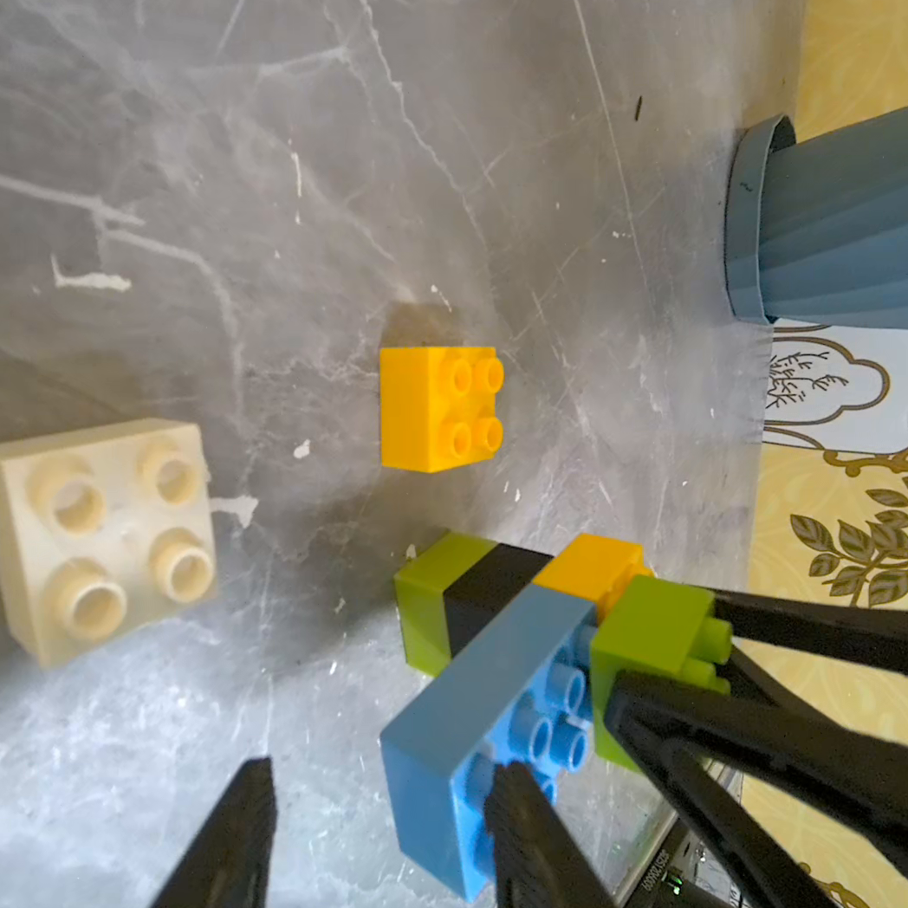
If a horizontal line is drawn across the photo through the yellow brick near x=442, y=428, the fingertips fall below it.
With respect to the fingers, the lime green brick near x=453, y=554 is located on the right.
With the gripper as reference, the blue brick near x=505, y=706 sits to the right.
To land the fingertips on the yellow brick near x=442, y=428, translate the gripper 18 mm to the right, 27 mm up and 81 mm forward.
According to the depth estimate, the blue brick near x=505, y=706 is 122 mm from the camera.
